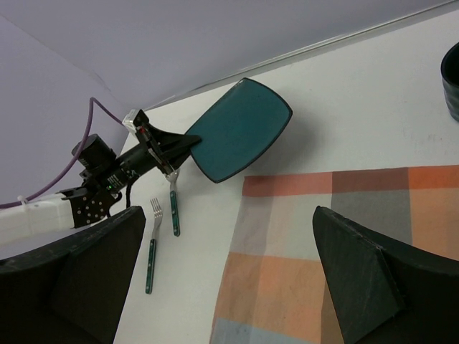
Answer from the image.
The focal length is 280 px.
[request] If the gripper closed right now aiming at the dark cup at (448, 69), on which side of the dark cup at (448, 69), from the camera's view, would the gripper close, right or left?
[reply] left
[request] From the camera's view, which way would the dark cup at (448, 69) have to be slid to move it toward the gripper, left or right?
[reply] left
